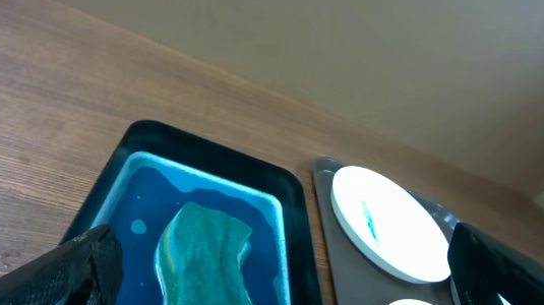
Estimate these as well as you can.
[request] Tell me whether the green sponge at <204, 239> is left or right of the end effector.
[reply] For the green sponge at <204, 239>, it's left.
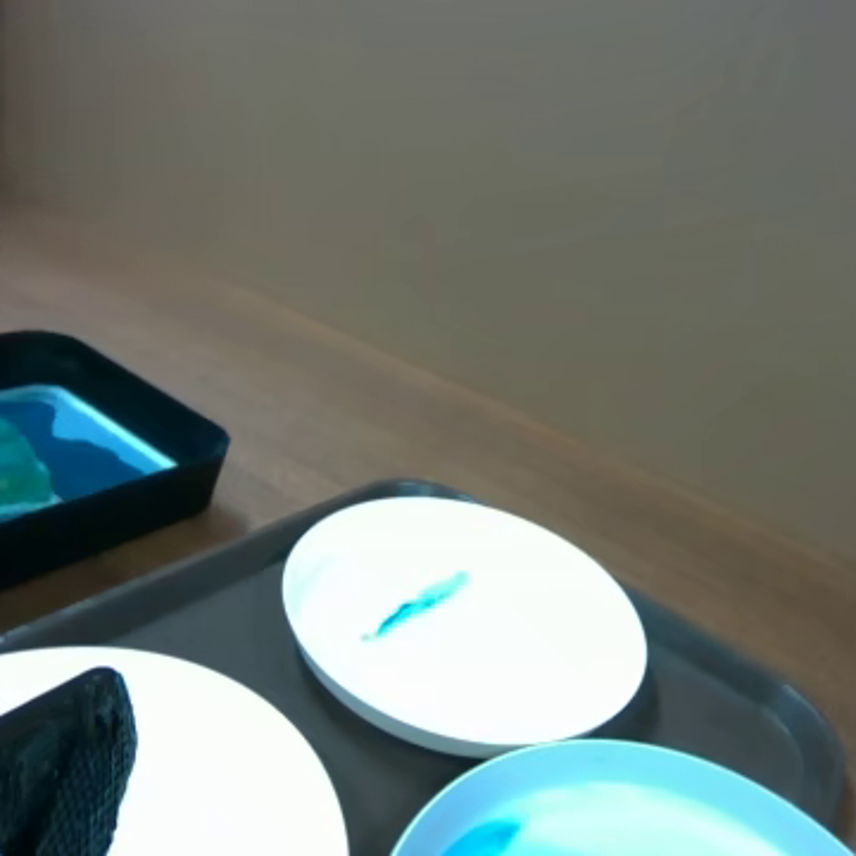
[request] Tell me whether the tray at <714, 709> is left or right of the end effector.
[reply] For the tray at <714, 709>, it's right.
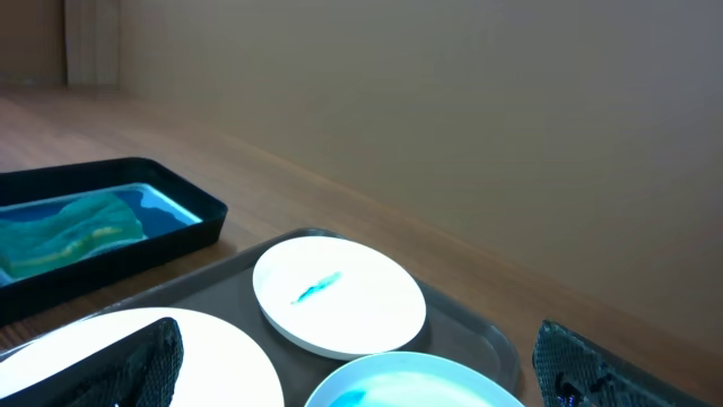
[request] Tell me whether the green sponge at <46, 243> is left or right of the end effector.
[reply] For the green sponge at <46, 243>, it's left.
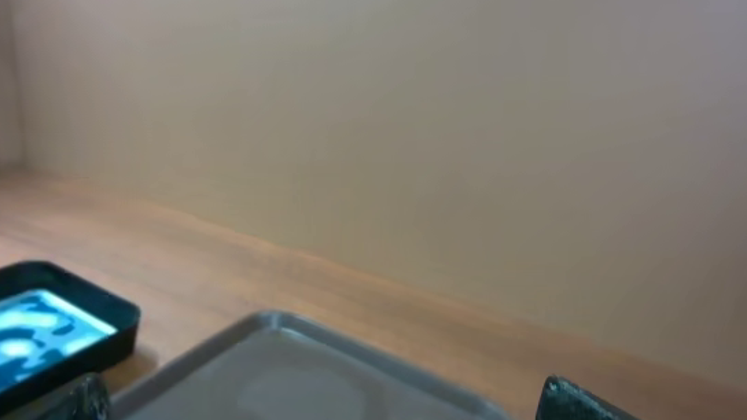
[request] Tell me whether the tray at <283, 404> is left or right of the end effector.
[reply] For the tray at <283, 404>, it's left.
